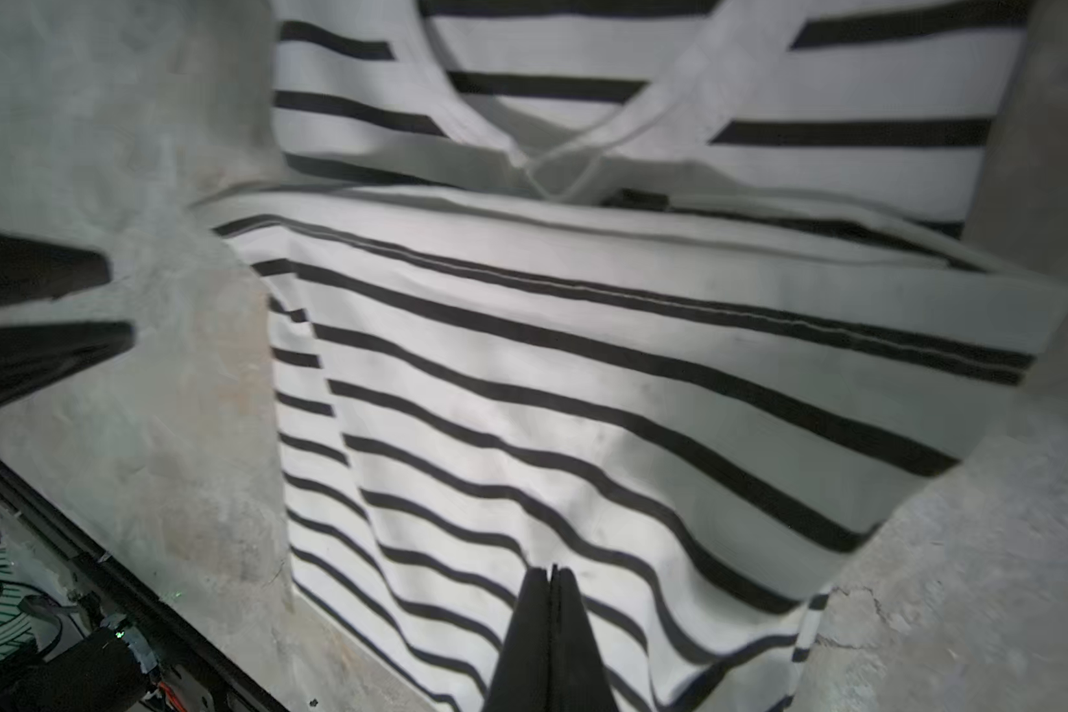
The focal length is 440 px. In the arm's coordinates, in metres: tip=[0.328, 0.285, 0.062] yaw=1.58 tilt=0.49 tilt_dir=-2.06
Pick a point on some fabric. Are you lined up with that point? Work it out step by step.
Fabric: at (570, 81)
Spot straight below the gripper: (597, 491)
Gap right in the picture: about -0.012 m
Gap up in the picture: about 0.106 m
Picture right, in the arm's axes = (cos(yaw), sin(yaw)) = (cos(1.58), sin(1.58)) = (-0.009, 1.000)
Picture up, in the arm's axes = (-sin(yaw), cos(yaw)) = (-1.000, -0.009)
Move = gap right * picture right + gap up * picture up = -0.012 * (-0.009, 1.000) + 0.106 * (-1.000, -0.009) = (-0.106, -0.013) m
Target = tip + move = (0.328, 0.285) + (-0.106, -0.013) = (0.222, 0.272) m
Distance to move = sqrt((-0.106)^2 + (-0.013)^2) = 0.107 m
Lined up (within 0.02 m)? 0.107 >= 0.02, so no
